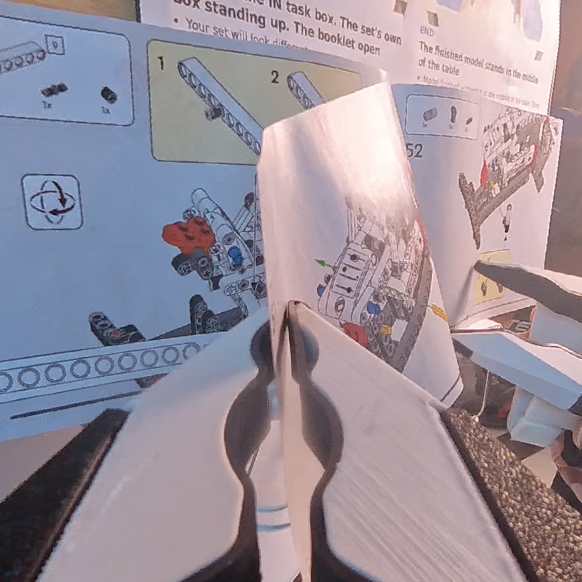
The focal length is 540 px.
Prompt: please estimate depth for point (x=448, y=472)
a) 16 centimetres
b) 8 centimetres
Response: b

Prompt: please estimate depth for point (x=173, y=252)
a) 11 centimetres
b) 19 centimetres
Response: b

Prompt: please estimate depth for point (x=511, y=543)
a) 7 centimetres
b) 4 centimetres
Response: a

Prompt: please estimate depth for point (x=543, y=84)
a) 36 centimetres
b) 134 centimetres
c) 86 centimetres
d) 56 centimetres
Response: a

